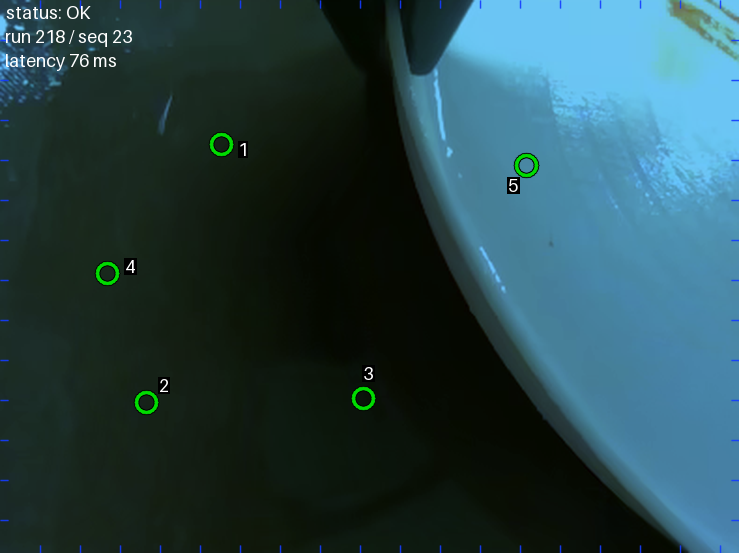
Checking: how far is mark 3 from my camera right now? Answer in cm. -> It's roughly 8.6 cm from the lens.
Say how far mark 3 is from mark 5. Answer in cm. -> About 4.7 cm.
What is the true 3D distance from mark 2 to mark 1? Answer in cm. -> Approximately 3.9 cm.
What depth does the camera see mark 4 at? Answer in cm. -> It's roughly 8.3 cm from the lens.
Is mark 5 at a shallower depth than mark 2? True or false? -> false
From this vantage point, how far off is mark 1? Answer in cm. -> Approximately 9.3 cm.
